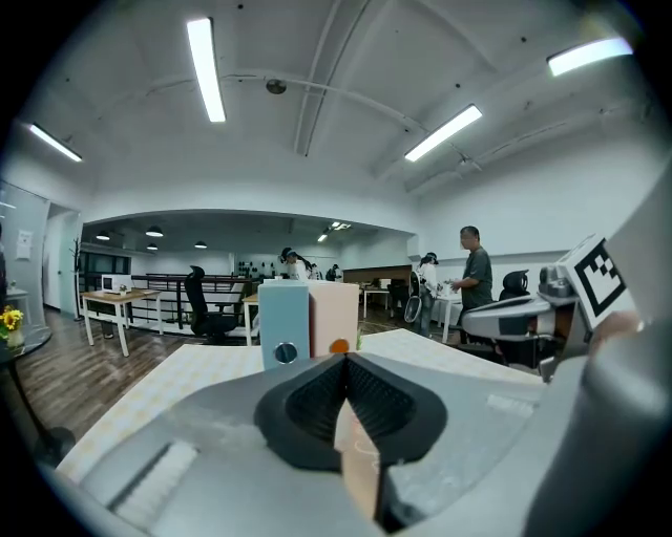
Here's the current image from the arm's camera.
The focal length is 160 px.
Prompt: How far into the scene is point [354, 180], counting from the camera?
Response: 291 centimeters or so.

Prompt: How far back from the lens is point [393, 142]?
Response: That's 223 centimeters.

Prompt: what depth is point [400, 260] at
Response: 418 centimeters, roughly.

Prompt: Point [448, 162] and point [345, 237]: which is further from the camera?
Response: I'd go with point [345, 237].

Prompt: Report the depth value at point [201, 243].
Response: 438 centimeters.

Prompt: How far does point [425, 219] lie from the point of view of this shot?
Response: 328 centimeters.

Prompt: Distance of point [393, 142] relative to point [345, 237]?
Response: Around 384 centimeters.

